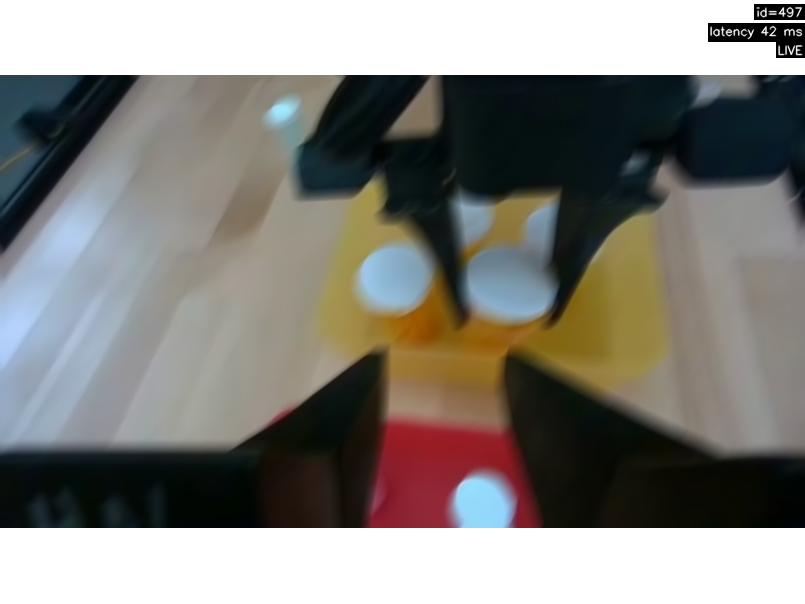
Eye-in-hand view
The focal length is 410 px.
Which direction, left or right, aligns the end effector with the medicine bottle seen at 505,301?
Right.
